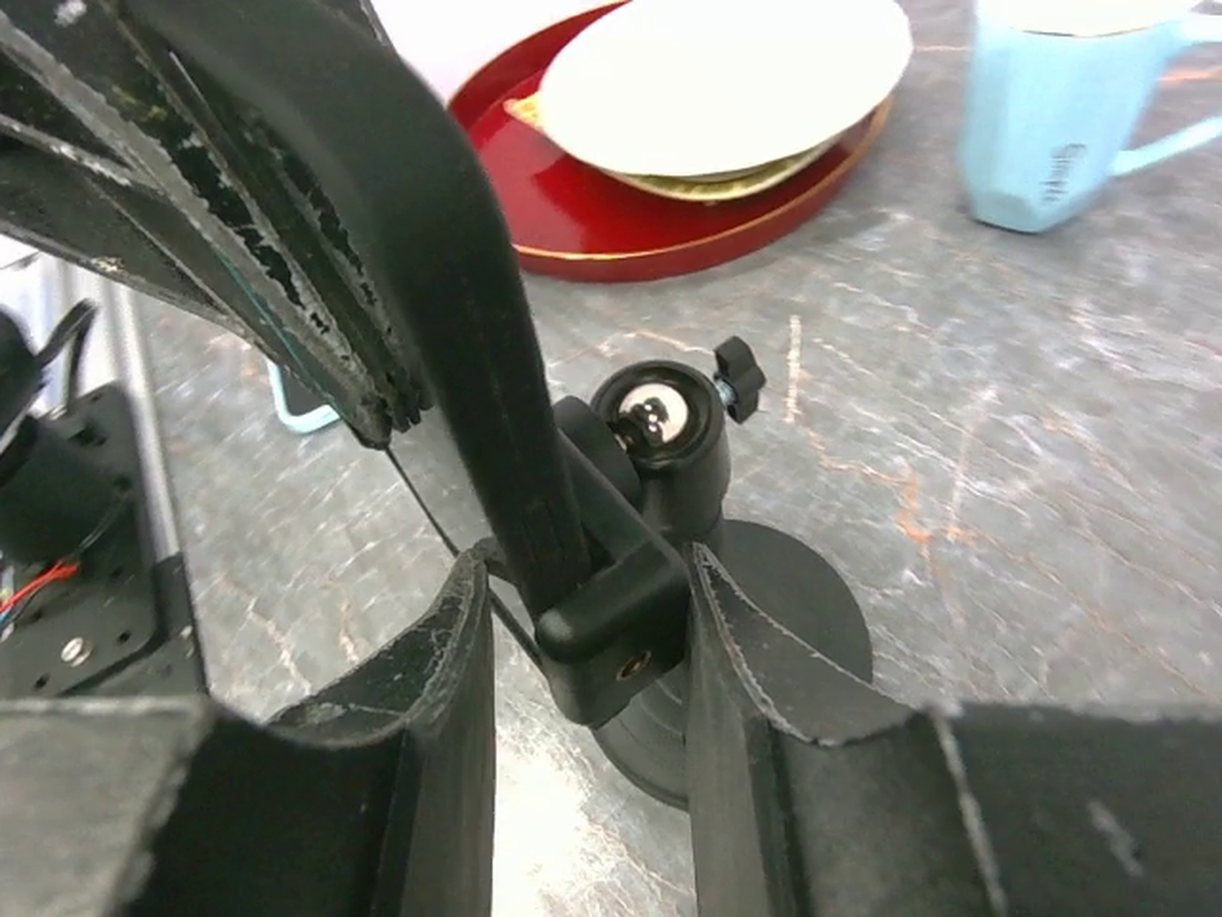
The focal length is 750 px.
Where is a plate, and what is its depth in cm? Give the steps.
Location: (673, 86)
Edges: (539, 87), (892, 87)
Apparent span = 892 - 539 = 353 px
Real span: about 20.3 cm
Depth = focal length * real span / apparent span = 750 * 20.3 / 353 = 43.1 cm
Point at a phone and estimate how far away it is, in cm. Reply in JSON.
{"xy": [302, 411], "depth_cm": 40.9}
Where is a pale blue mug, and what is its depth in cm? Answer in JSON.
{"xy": [1058, 104], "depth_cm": 32.1}
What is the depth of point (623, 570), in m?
0.120
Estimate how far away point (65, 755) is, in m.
0.033
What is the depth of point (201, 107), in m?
0.076
